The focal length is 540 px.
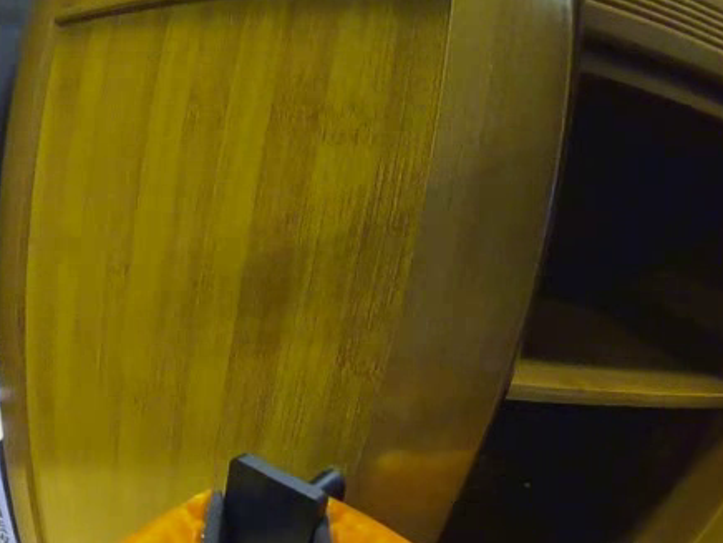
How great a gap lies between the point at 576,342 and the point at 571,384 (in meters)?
0.116

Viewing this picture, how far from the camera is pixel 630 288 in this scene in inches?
22.06

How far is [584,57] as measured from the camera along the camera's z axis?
0.831 feet

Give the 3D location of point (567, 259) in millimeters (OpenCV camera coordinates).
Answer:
(253, -14, 612)

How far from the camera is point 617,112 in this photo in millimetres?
335

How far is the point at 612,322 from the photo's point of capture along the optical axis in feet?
1.717

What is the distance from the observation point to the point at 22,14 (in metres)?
0.474

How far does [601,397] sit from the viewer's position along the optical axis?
324 millimetres

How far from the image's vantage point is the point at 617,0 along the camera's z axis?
9.26 inches

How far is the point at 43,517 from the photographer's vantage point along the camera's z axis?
10.61 inches

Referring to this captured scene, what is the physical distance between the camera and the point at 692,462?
37.4 cm

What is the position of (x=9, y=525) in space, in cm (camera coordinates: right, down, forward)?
(-26.2, 23.3, 30.2)

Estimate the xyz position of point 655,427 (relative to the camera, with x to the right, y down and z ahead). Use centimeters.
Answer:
(29.6, 17.1, 44.5)
